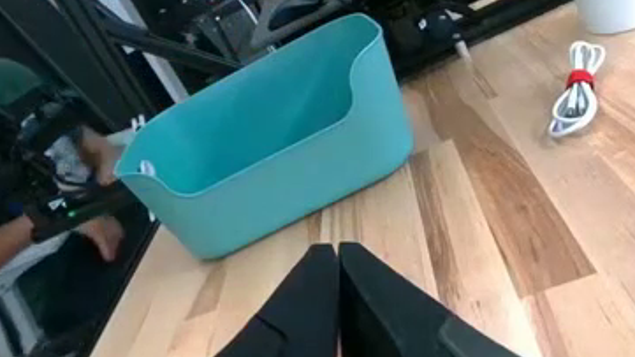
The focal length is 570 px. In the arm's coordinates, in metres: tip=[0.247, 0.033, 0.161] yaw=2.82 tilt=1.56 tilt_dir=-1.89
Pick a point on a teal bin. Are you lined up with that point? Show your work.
Teal bin: pixel (340, 134)
Where the gripper would land if lowered straight down: below the picture
Gap right in the picture ≈ -0.010 m
Gap up in the picture ≈ 0.351 m
Picture right, in the arm's axes = (cos(yaw), sin(yaw)) = (cos(2.82), sin(2.82)) = (-0.949, 0.316)
Picture up, in the arm's axes = (-sin(yaw), cos(yaw)) = (-0.316, -0.949)
Move = gap right * picture right + gap up * picture up = -0.010 * (-0.949, 0.316) + 0.351 * (-0.316, -0.949) = (-0.101, -0.336) m
Goal = tip + move = (0.247, 0.033) + (-0.101, -0.336) = (0.146, -0.303) m
Length of the move = sqrt((-0.101)^2 + (-0.336)^2) = 0.351 m
Lined up (within 0.02 m)? 0.351 >= 0.02, so no
